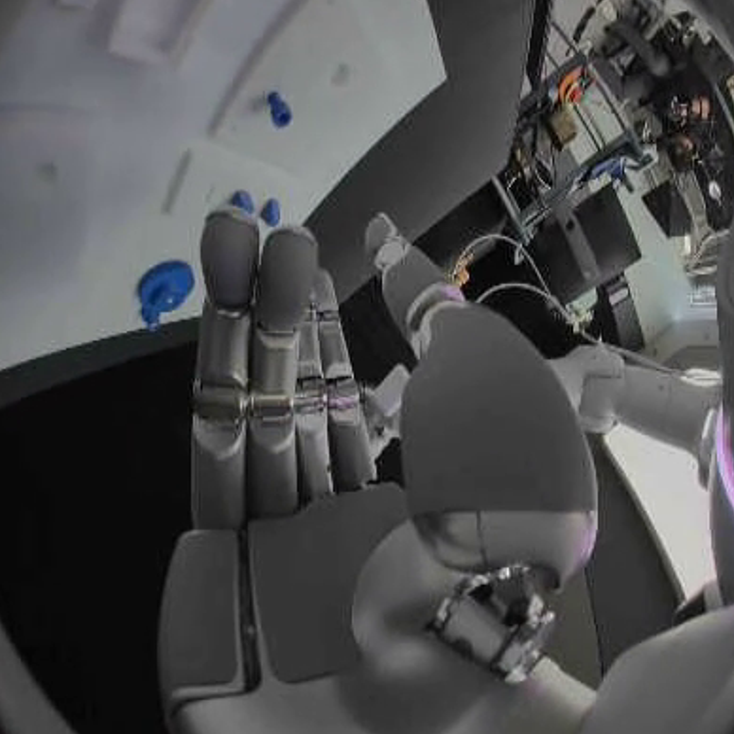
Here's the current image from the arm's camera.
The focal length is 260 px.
For point [337, 271] versus point [350, 108], the deeper object is point [337, 271].
In the depth comparison of point [540, 125] and point [477, 110], the closer one is point [477, 110].
How much farther point [560, 269] is than point [326, 69] from the camera: 83.0 cm.
Looking through the camera, point [174, 229] is about 16.9 cm away.
